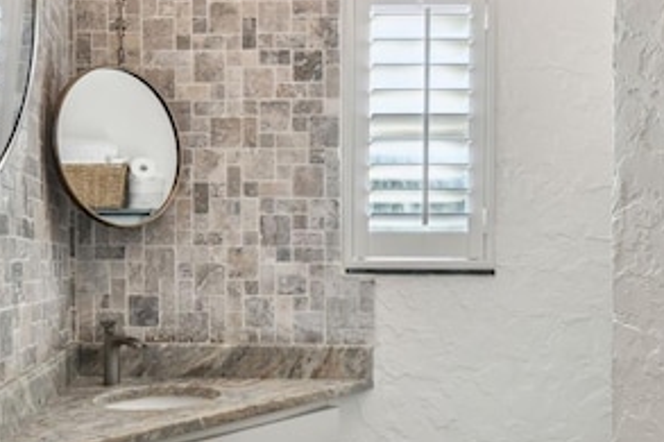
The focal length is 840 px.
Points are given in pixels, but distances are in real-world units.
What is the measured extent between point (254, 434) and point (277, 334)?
55 centimetres

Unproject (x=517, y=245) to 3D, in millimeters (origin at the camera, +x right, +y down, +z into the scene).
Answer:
(562, 81, 2726)

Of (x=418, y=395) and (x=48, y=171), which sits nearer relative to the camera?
(x=48, y=171)

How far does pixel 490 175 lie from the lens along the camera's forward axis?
2.70 m

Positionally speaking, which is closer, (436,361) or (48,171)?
(48,171)

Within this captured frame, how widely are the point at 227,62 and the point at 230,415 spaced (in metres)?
1.16

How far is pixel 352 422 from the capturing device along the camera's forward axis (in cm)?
262

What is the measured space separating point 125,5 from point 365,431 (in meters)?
1.50

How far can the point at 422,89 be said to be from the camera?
106 inches

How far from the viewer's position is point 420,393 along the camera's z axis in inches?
105

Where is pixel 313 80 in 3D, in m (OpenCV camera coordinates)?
(-0.06, -0.43, 2.65)

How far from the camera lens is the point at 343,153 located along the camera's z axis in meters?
2.66

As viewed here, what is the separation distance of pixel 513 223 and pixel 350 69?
27.3 inches

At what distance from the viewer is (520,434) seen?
2.69m

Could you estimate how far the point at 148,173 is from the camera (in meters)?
2.45

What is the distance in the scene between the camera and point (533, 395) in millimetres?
2705

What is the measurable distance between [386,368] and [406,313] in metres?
0.18

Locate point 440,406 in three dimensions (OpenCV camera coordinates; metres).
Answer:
(0.33, 0.58, 2.67)

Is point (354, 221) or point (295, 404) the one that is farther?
point (354, 221)

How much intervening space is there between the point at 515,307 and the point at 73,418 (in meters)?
1.47

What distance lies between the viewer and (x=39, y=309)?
202 centimetres
